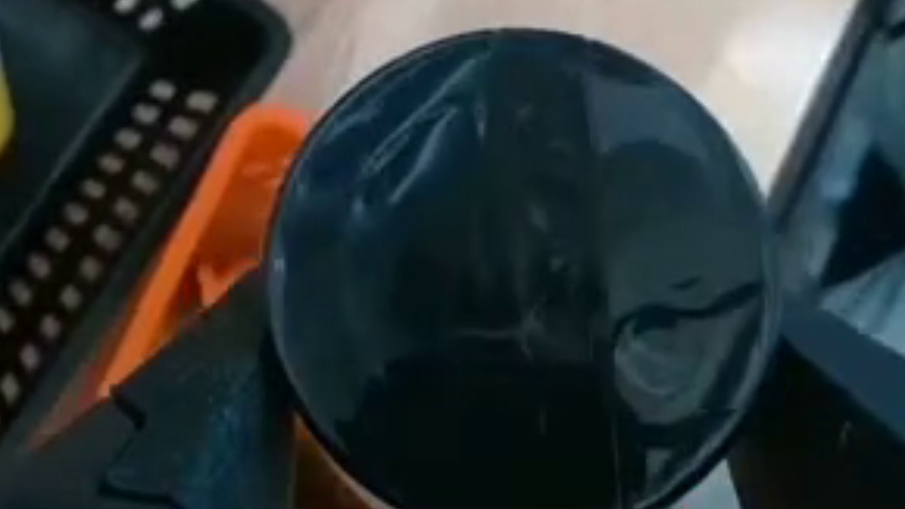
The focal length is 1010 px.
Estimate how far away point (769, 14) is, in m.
0.34
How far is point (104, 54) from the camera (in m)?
0.23
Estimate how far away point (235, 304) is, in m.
0.09
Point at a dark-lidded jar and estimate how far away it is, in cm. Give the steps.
Location: (519, 285)
Edges: (281, 358), (767, 219)
Span in pixels = sqrt((767 - 281)^2 + (358 - 219)^2) = 505 px
Physical span ≈ 3.9 cm
Depth = focal length * physical span / span in pixels = 1010 * 3.9 / 505 = 7.8 cm
